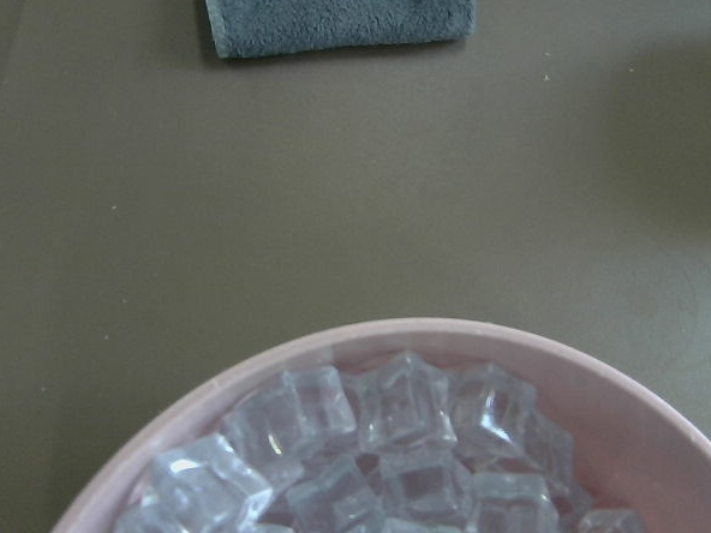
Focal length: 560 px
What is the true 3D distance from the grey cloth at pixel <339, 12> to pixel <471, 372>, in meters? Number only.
0.174
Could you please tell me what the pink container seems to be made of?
Plastic, it seems
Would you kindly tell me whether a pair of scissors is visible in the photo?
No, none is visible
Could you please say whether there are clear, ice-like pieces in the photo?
Yes, there are many clear, ice-like pieces in the photo.
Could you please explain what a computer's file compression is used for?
File compression reduces the amount of storage space that data takes up.
